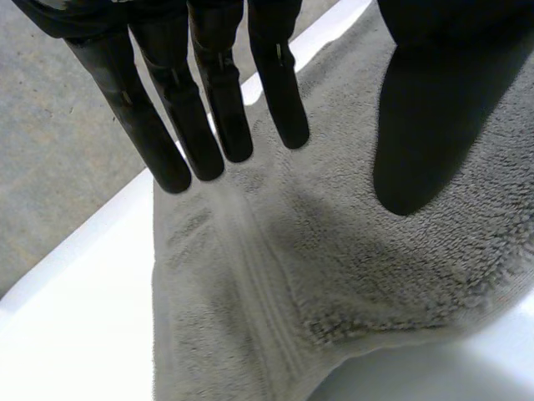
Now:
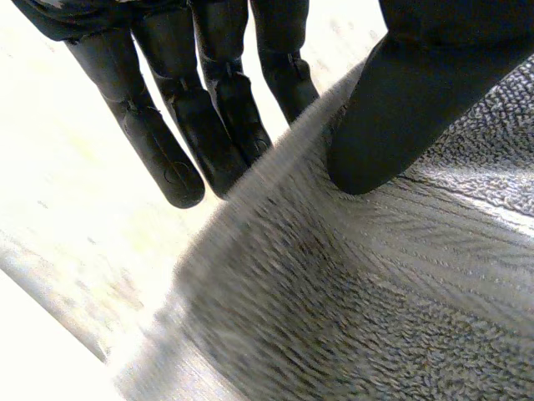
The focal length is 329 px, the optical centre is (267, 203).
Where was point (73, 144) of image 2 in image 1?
out of view
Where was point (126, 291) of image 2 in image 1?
out of view
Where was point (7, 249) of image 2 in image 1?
out of view
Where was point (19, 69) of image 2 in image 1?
out of view
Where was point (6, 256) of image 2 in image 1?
out of view
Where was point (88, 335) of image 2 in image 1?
out of view
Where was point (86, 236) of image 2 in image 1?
out of view
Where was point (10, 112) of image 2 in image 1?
out of view
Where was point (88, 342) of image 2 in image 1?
out of view
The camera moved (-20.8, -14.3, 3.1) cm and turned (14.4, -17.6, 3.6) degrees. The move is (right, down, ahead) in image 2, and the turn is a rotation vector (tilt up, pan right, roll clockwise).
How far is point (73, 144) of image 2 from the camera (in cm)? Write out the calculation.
Same point in image 1: out of view, so can't triangulate
Depth ≈ 52.1 cm
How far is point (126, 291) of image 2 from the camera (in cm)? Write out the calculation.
Same point in image 1: out of view, so can't triangulate
Depth ≈ 53.5 cm
